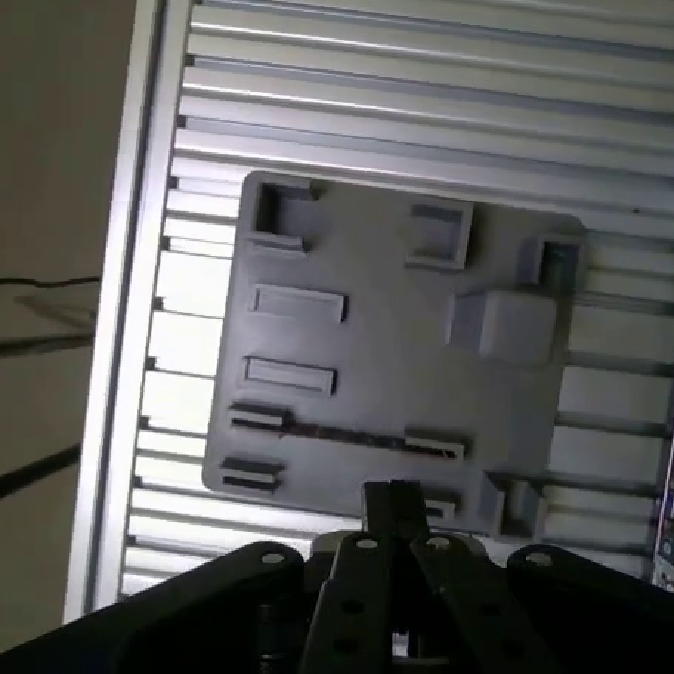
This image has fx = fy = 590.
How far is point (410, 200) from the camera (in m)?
0.365
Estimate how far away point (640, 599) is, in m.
0.092
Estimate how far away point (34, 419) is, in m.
1.164
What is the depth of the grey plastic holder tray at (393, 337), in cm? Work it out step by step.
Physical size ≈ 21.5 cm
Edges: (223, 331), (560, 380)
Apparent size = √((560 - 223)² + (380 - 331)²) = 341 px
Depth = focal length × physical size / apparent size = 590 × 21.5 / 341 = 37.2 cm
